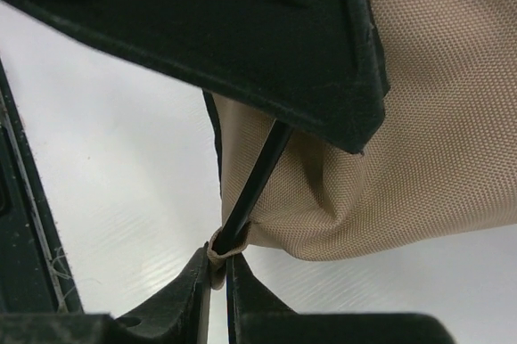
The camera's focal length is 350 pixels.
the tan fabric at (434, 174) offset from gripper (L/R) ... Right 0.08 metres
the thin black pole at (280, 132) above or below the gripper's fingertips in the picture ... Above
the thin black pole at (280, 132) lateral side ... Right
